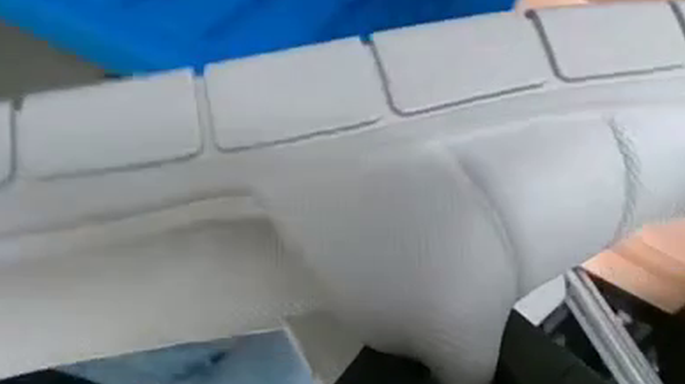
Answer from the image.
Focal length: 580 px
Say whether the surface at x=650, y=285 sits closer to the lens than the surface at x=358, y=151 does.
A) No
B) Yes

A) No

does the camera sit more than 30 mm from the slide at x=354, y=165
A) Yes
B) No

A) Yes

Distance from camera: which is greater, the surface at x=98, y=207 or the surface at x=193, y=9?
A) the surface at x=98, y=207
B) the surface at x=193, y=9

B) the surface at x=193, y=9

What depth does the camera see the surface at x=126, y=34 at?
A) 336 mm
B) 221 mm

B) 221 mm

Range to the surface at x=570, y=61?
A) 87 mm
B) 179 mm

A) 87 mm

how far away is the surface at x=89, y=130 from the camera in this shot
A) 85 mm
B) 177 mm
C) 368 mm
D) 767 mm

A) 85 mm

